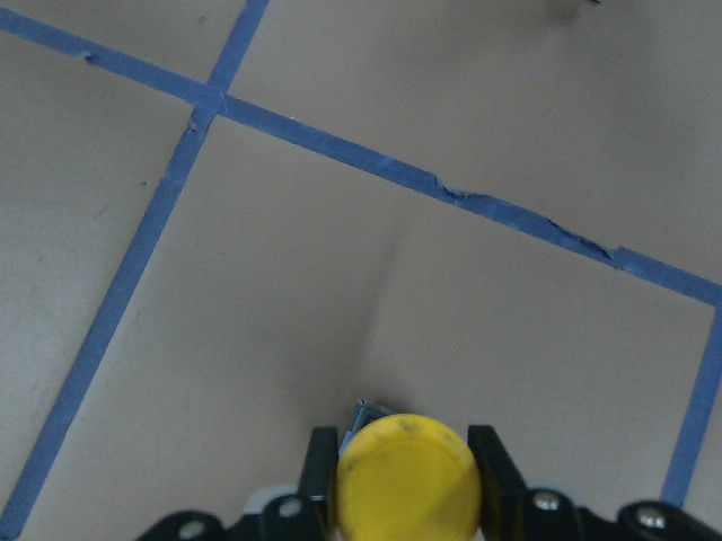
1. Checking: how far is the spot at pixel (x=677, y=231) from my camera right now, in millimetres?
roughly 225 mm
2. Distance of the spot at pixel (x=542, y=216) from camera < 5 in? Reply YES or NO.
NO
